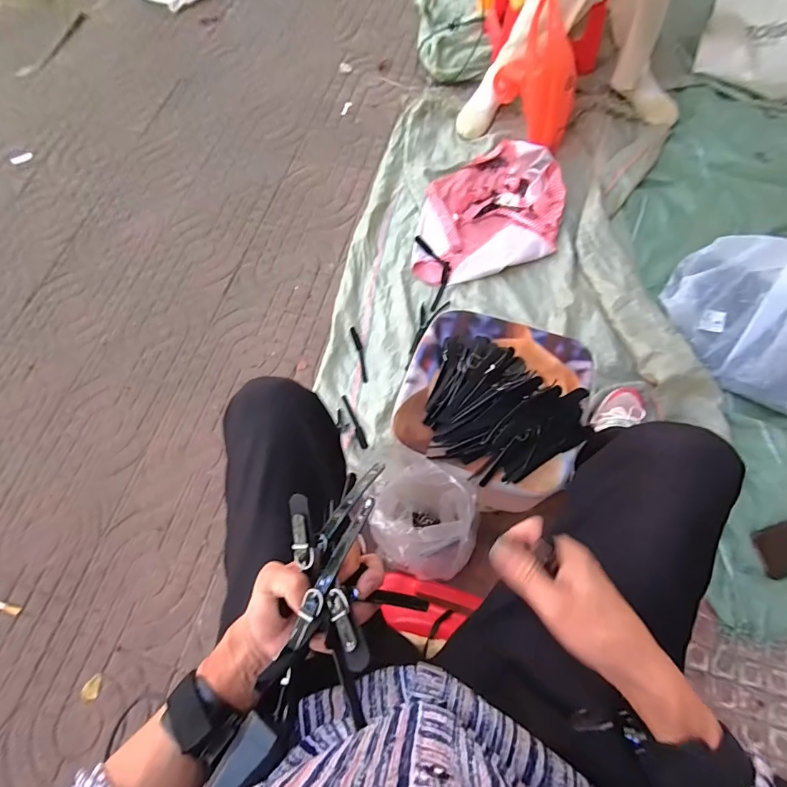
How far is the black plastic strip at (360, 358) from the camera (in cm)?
94.6
